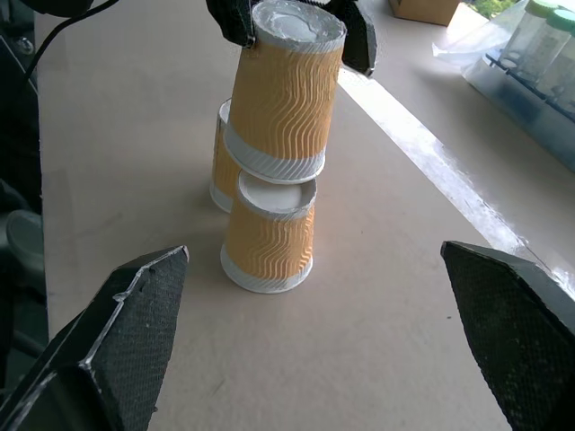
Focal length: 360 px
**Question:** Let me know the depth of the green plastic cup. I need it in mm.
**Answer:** Not in frame

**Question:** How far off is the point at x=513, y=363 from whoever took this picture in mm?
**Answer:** 71 millimetres

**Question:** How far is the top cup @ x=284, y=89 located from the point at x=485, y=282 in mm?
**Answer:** 142 millimetres

